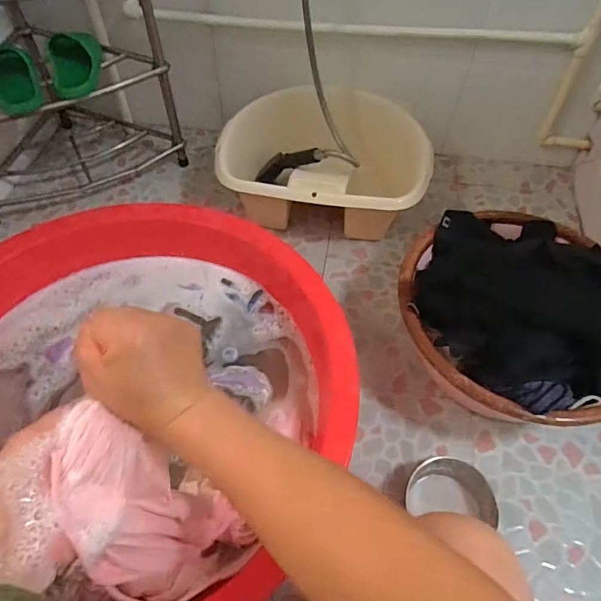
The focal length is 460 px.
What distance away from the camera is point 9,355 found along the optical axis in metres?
0.760

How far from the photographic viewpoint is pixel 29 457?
0.270m

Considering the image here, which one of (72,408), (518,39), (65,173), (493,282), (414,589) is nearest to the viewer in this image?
(414,589)

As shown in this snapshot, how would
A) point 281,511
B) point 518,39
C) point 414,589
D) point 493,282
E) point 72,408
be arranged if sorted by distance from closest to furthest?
1. point 414,589
2. point 281,511
3. point 72,408
4. point 493,282
5. point 518,39

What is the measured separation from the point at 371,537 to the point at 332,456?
36.4 cm

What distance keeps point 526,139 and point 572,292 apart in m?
0.552

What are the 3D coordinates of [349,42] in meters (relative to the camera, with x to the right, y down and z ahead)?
(0.107, -0.560, 1.000)

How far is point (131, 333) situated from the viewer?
0.306 meters

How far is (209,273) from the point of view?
0.867 metres

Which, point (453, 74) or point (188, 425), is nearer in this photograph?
point (188, 425)

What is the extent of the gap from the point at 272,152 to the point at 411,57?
0.371 m

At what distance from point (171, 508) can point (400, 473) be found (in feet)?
1.691

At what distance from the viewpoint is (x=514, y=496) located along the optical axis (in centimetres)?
72.7

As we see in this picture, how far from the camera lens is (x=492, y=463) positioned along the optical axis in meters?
0.754

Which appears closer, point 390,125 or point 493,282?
point 493,282

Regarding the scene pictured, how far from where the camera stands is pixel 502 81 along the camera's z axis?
1.011 metres

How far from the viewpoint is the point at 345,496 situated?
0.257m

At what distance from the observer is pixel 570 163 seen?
1116 millimetres

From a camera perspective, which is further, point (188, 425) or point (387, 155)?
point (387, 155)

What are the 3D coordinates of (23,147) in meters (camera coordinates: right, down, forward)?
(-0.665, -0.368, 1.105)

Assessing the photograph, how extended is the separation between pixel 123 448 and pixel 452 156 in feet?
3.580

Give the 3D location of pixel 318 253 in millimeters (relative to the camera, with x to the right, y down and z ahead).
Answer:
(39, -103, 1008)

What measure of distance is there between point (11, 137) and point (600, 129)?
1.334 m
